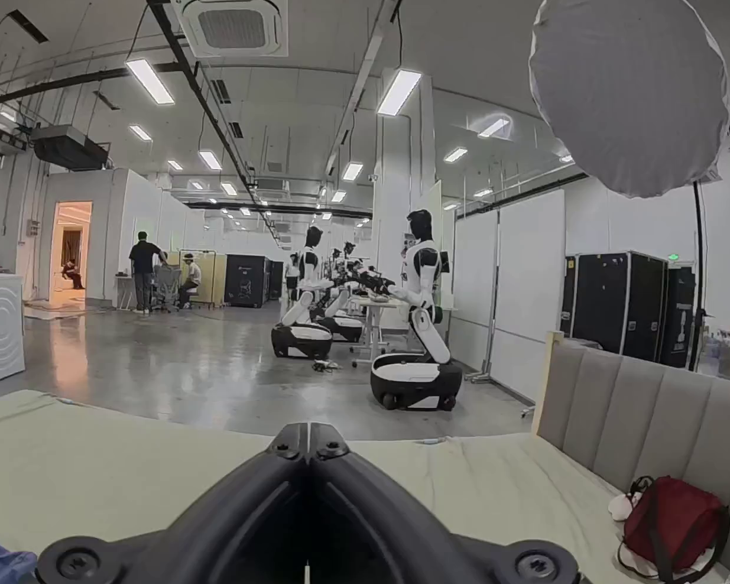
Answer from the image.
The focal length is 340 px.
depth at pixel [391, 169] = 605 centimetres
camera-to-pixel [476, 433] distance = 211 centimetres
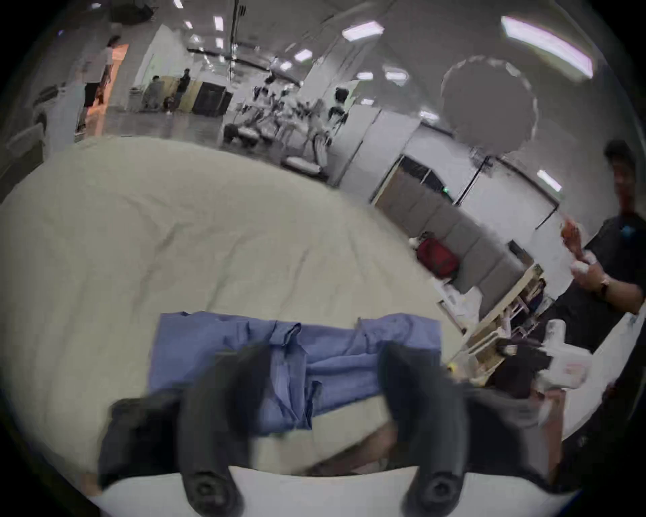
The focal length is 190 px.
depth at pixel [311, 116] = 192 centimetres
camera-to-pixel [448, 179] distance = 524 centimetres
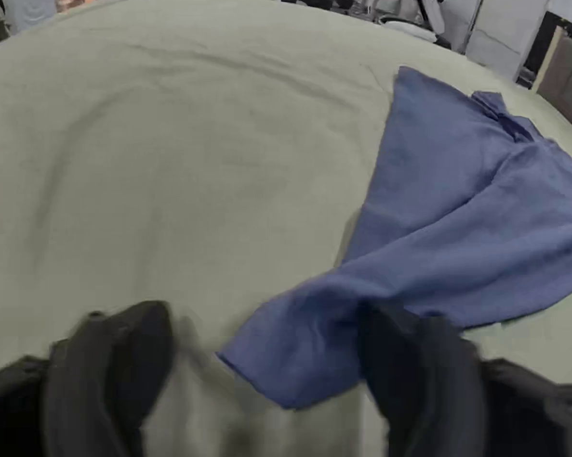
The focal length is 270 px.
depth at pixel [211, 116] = 20 centimetres
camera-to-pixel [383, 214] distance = 16 centimetres
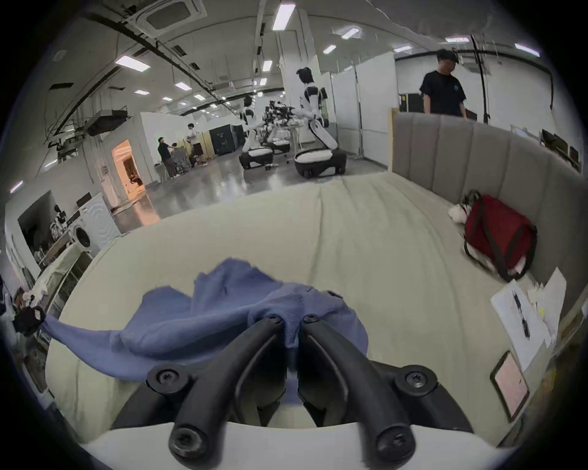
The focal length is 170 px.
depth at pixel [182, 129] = 532 centimetres
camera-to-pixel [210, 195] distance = 253 centimetres
